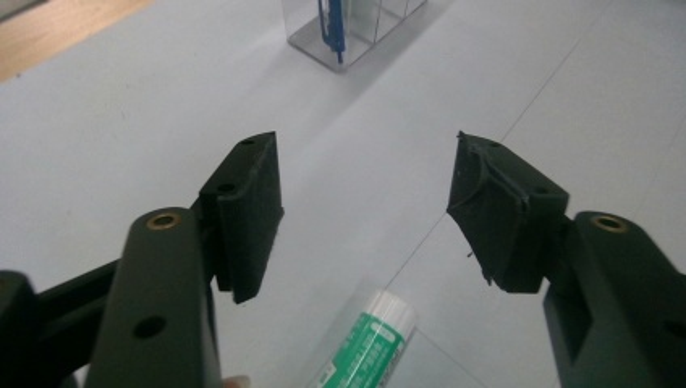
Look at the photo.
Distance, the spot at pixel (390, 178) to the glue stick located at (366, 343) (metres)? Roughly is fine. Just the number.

0.10

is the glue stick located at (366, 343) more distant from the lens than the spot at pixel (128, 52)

no

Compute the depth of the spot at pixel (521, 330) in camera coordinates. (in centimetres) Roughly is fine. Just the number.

18

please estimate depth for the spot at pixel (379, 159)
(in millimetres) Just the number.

231

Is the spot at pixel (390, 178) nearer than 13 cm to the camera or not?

no

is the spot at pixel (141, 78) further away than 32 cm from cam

no

